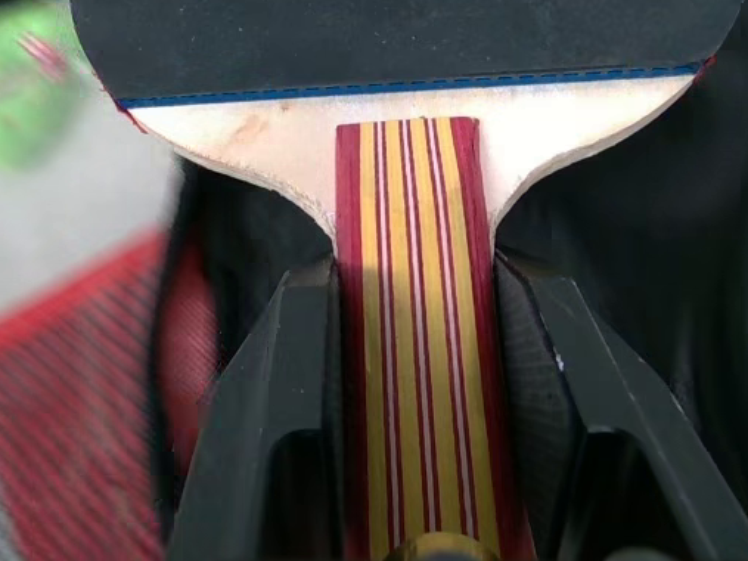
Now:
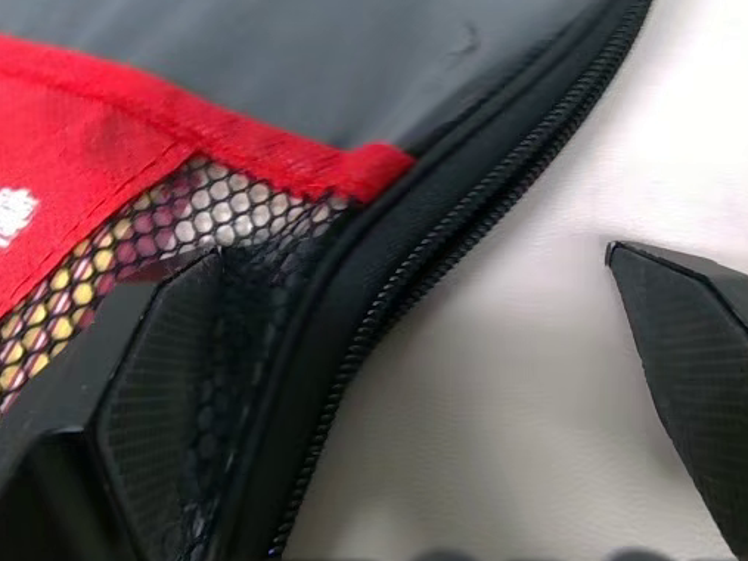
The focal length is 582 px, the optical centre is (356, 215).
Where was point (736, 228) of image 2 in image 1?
out of view
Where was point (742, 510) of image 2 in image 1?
on the gripper
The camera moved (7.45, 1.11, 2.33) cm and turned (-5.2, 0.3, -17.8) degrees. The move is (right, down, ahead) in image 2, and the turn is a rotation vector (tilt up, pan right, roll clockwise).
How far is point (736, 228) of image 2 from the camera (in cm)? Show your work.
Same point in image 1: out of view, so can't triangulate
Estimated depth ≈ 10.2 cm
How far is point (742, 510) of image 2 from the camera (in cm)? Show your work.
Same point in image 1: it moves with the camera, so can't triangulate
Estimated depth ≈ 6.9 cm
